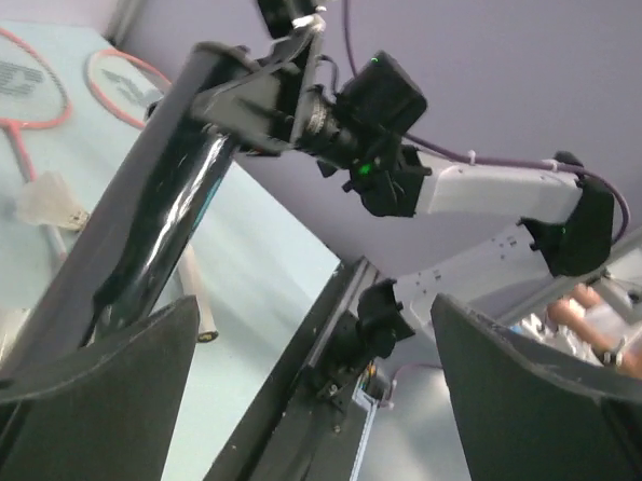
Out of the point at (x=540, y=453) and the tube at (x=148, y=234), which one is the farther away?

tube at (x=148, y=234)

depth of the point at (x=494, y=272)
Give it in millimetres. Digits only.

523

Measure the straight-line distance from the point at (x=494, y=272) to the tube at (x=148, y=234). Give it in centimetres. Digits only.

41.2

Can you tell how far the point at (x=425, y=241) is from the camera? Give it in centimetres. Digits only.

88.6

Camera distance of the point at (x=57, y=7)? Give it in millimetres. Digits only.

743

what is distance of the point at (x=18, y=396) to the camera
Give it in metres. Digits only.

0.064

